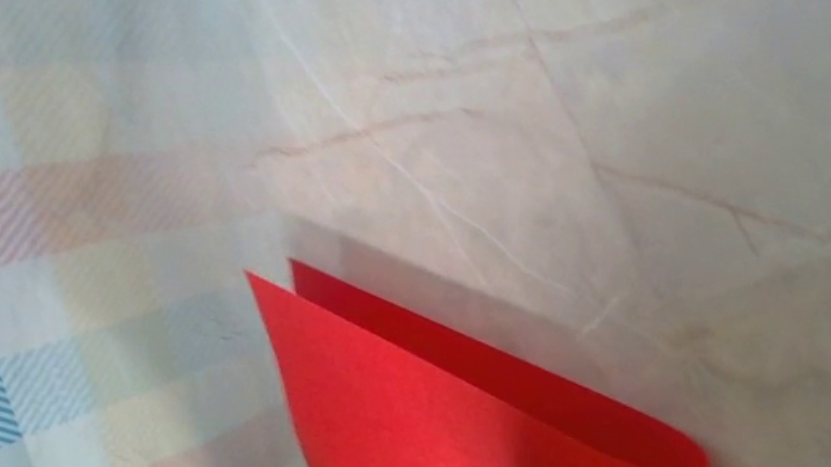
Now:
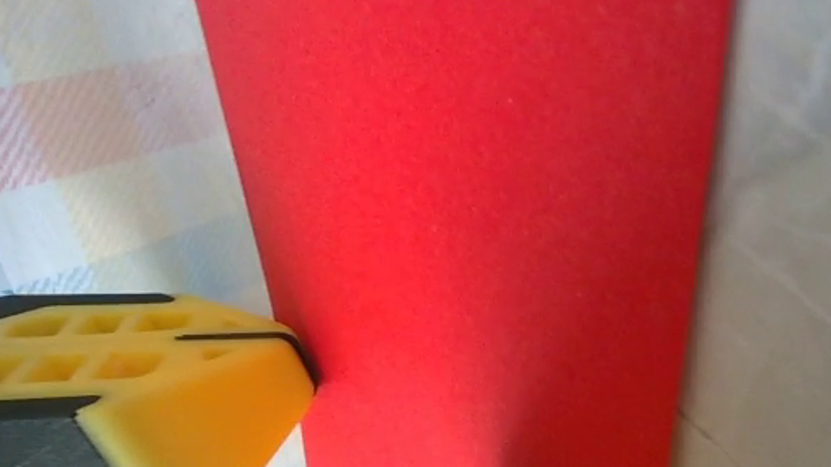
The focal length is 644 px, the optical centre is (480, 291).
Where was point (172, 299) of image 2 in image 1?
out of view
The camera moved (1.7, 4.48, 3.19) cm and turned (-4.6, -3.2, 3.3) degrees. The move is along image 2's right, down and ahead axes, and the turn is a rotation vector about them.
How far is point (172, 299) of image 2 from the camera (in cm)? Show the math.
In image 1: out of view, so can't triangulate
Depth ≈ 14.4 cm
